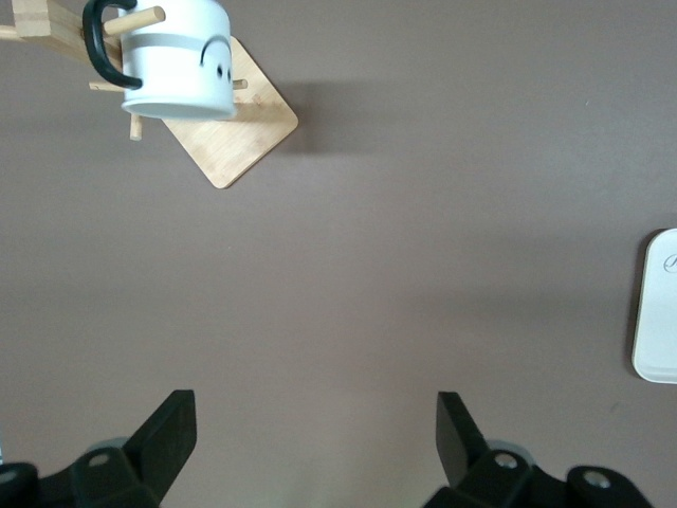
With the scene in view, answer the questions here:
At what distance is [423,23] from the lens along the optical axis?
0.55 meters

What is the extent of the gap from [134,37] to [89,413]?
65.1cm

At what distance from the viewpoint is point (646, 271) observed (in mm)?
567

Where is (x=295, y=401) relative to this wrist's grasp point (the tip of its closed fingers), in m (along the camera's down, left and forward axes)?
(0.168, 0.064, 0.493)

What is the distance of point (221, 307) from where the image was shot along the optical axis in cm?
64.6

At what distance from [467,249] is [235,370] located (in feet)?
1.34

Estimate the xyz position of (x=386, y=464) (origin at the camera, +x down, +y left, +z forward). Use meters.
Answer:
(0.332, -0.072, 0.658)

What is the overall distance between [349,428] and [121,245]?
46.7cm

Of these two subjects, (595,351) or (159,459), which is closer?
(159,459)

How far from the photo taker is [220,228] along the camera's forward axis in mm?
627

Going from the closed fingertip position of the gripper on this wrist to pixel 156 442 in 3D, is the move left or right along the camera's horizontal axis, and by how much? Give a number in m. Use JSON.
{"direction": "left", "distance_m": 0.044}

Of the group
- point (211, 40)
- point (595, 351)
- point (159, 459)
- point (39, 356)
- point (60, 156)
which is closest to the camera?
point (159, 459)

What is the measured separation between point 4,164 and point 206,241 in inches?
13.86

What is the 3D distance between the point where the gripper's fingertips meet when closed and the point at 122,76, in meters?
0.29

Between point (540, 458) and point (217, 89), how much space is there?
0.68 metres

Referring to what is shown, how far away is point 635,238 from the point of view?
56.6cm

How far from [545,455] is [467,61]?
0.59 meters

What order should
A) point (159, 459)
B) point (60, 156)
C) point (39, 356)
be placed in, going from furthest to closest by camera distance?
point (39, 356), point (60, 156), point (159, 459)

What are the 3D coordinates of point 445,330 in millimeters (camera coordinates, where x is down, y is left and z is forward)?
(108, -156, 614)

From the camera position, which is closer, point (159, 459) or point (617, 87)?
point (159, 459)

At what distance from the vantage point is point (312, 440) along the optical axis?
665 mm

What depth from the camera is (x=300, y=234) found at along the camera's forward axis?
2.018 feet

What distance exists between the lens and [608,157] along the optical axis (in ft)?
1.82

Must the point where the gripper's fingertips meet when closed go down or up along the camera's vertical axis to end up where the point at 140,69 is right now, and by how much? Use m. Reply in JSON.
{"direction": "up", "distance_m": 0.206}

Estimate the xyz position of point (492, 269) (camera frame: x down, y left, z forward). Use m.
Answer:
(0.016, -0.218, 0.594)

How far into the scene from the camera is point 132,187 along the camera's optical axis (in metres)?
0.63

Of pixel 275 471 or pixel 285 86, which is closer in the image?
pixel 285 86
